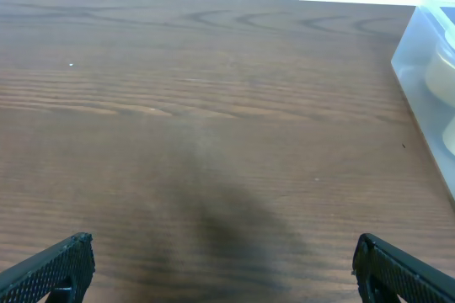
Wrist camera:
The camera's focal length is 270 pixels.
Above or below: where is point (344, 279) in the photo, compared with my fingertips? below
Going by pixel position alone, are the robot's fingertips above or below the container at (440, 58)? below
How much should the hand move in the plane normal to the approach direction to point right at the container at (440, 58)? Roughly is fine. right by 229 mm, up by 36 mm
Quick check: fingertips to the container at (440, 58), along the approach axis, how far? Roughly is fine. around 225 mm
